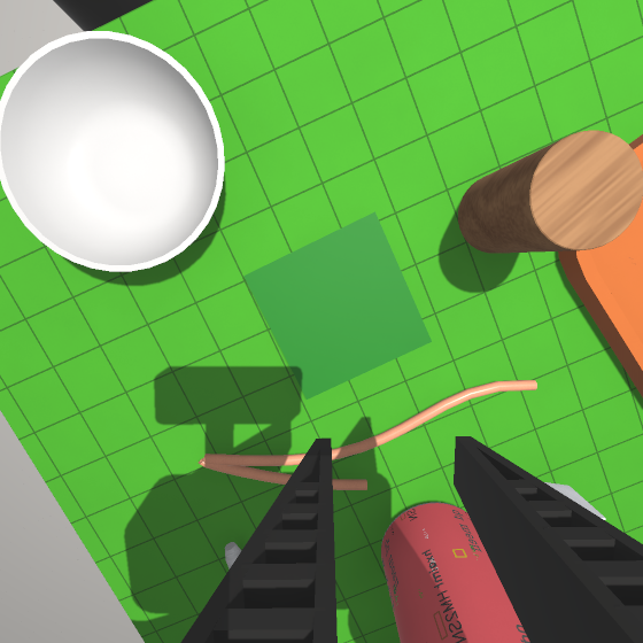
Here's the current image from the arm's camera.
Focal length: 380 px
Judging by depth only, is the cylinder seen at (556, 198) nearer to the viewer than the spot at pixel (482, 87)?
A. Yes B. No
A

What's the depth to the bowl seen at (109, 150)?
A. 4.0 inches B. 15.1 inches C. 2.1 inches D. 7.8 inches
D

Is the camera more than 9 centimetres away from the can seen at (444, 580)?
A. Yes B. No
A

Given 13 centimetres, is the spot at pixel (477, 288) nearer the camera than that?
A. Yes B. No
B

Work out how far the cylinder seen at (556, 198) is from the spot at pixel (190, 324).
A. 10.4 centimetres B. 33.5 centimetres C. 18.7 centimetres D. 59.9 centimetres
C

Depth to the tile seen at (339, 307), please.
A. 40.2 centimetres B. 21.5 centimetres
B

